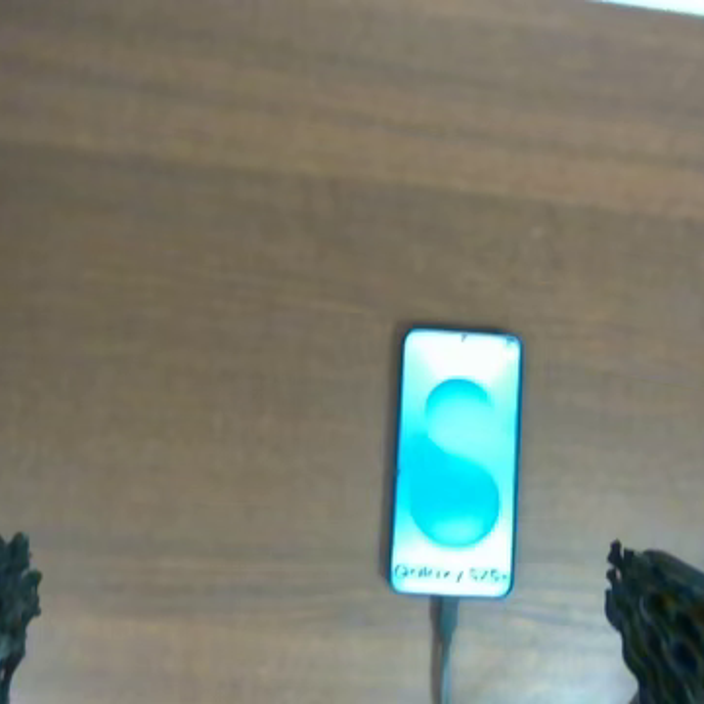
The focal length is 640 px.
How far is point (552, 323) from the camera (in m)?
0.409
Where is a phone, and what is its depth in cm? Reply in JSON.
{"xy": [454, 527], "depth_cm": 38.0}
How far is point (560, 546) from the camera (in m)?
0.394
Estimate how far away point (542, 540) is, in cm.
39.3
